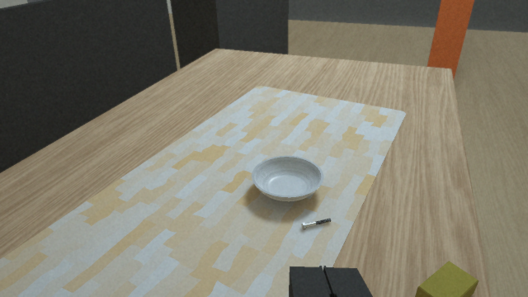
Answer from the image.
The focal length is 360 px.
Q: Measured only along the gripper's pointing direction, how far away from the fingertips is pixel (191,134)?
A: About 16.1 in
Q: Does reaching the block mean moving the hand left or right?
A: Right
Q: Estimate how much forward motion is left before the fingertips draw level with the block.
A: About 5.4 in
Q: Question for the scene: gripper goes 20 in ahead in its facing direction — is the bowl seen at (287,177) still beyond it? Answer yes or no.
A: No
